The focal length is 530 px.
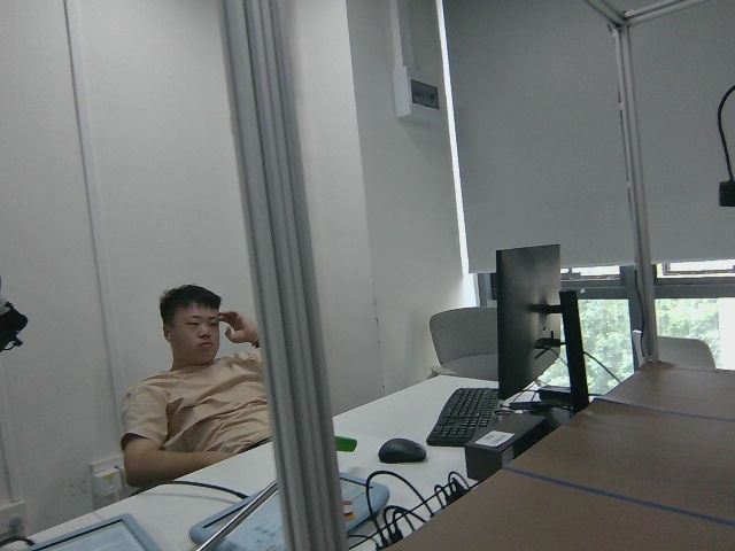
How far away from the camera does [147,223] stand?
190.4 centimetres

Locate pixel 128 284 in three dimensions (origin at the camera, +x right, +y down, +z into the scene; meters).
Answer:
(-0.829, 0.022, 1.845)

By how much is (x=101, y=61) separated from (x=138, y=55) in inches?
5.31

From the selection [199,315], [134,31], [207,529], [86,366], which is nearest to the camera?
[207,529]

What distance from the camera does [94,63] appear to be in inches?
70.33

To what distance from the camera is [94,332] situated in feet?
5.781

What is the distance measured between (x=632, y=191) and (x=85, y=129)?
1.642 m

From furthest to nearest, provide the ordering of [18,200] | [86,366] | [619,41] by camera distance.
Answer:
[86,366]
[18,200]
[619,41]

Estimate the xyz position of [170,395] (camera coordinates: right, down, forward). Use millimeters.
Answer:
(-532, 318, 1440)

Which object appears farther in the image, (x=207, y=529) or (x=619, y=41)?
(x=619, y=41)

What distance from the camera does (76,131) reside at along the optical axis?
68.65 inches

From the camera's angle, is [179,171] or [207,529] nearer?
[207,529]

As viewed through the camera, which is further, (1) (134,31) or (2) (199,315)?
(1) (134,31)

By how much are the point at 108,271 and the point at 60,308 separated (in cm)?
19.2

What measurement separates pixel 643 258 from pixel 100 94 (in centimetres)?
173.1

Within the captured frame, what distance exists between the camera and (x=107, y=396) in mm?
1785

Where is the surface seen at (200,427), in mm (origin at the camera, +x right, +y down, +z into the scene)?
(-439, 394, 1402)

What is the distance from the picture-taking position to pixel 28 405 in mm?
1615

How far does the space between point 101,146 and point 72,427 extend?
3.057 feet

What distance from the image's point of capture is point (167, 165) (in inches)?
77.26

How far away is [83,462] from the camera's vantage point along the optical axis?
1.726m

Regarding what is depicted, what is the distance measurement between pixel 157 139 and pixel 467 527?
5.735 feet

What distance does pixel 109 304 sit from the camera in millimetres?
1799
